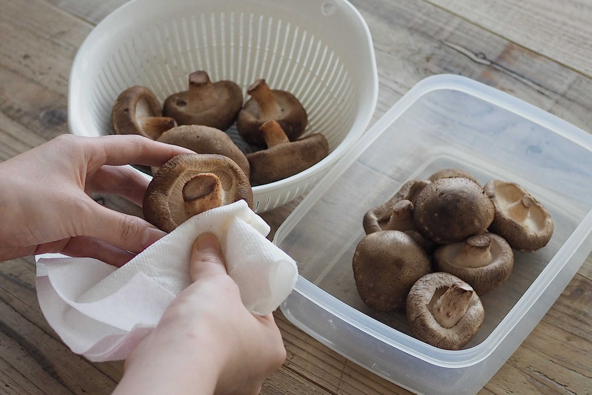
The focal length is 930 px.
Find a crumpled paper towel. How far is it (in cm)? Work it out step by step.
Pixel: (156, 280)
Edges: (44, 314), (278, 248)
Size in pixels = √((278 − 44)² + (314 − 248)²) = 243 px
Physical size ≈ 13.1 cm
Distance = focal length × physical size / size in pixels = 930 × 13.1 / 243 = 50.1 cm
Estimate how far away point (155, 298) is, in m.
0.482
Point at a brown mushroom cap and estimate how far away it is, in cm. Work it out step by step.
Pixel: (193, 189)
Edges: (143, 205), (243, 172)
Size in pixels = √((243 − 143)² + (205 − 172)²) = 105 px
Physical size ≈ 6.1 cm
Distance = focal length × physical size / size in pixels = 930 × 6.1 / 105 = 54.0 cm
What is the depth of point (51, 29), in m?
0.779
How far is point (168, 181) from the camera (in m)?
0.531
